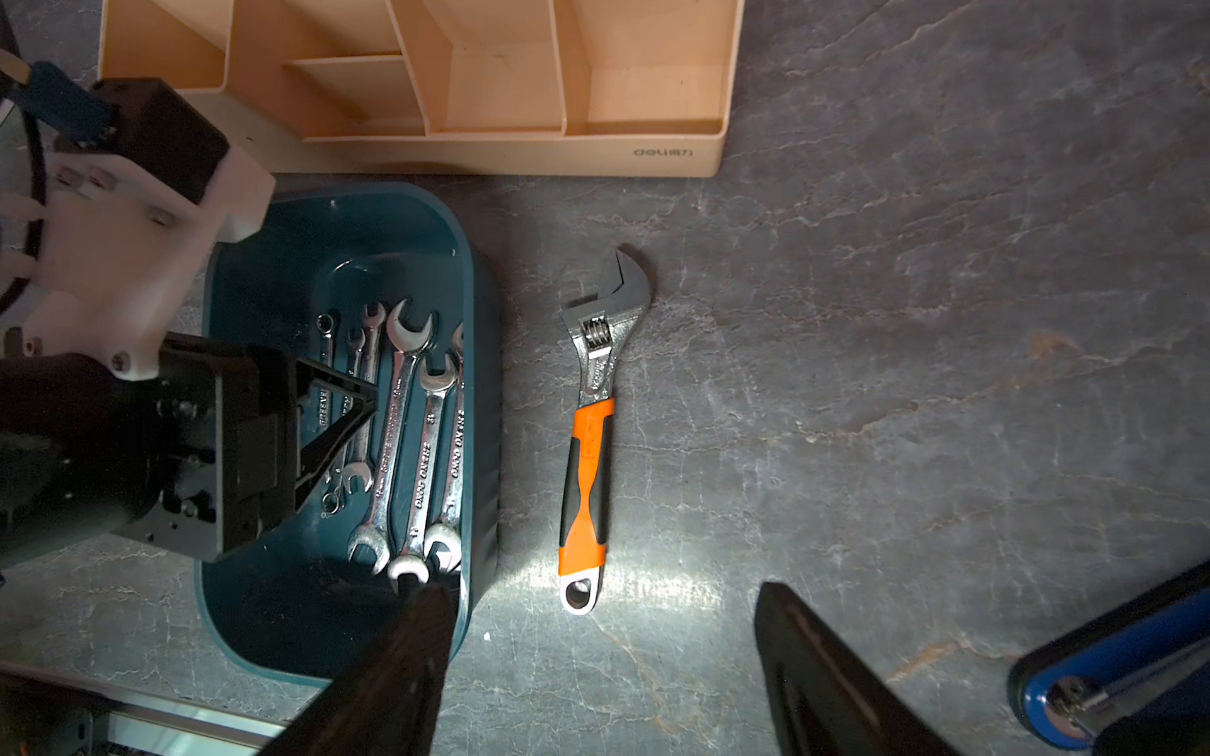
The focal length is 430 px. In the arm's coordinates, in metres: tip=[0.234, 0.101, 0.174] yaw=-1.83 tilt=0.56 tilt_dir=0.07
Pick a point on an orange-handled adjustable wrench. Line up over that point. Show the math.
Orange-handled adjustable wrench: pixel (590, 445)
Going straight down, the gripper lands at: (654, 480)
Gap right in the image ~ -0.037 m
Gap up in the image ~ 0.020 m
Image right, in the arm's axes = (cos(yaw), sin(yaw)) = (cos(-1.83), sin(-1.83)) = (-0.256, -0.967)
Image up, in the arm's axes = (-sin(yaw), cos(yaw)) = (0.967, -0.256)
Move = gap right * image right + gap up * image up = -0.037 * (-0.256, -0.967) + 0.020 * (0.967, -0.256) = (0.029, 0.031) m
New position = tip + move = (0.234, 0.101) + (0.029, 0.031) = (0.263, 0.132) m
Distance to move = sqrt(0.029**2 + 0.031**2) = 0.042 m
Already lined up (within 0.02 m)? 0.042 >= 0.02, so no
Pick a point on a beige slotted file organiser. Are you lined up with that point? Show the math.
Beige slotted file organiser: pixel (459, 85)
Going straight down, the gripper lands at: (654, 480)
Gap right in the image ~ -0.112 m
Gap up in the image ~ 0.217 m
Image right, in the arm's axes = (cos(yaw), sin(yaw)) = (cos(-1.83), sin(-1.83)) = (-0.256, -0.967)
Image up, in the arm's axes = (-sin(yaw), cos(yaw)) = (0.967, -0.256)
Move = gap right * image right + gap up * image up = -0.112 * (-0.256, -0.967) + 0.217 * (0.967, -0.256) = (0.239, 0.053) m
New position = tip + move = (0.234, 0.101) + (0.239, 0.053) = (0.473, 0.154) m
Distance to move = sqrt(0.239**2 + 0.053**2) = 0.245 m
Lined up (within 0.02 m)? 0.245 >= 0.02, so no
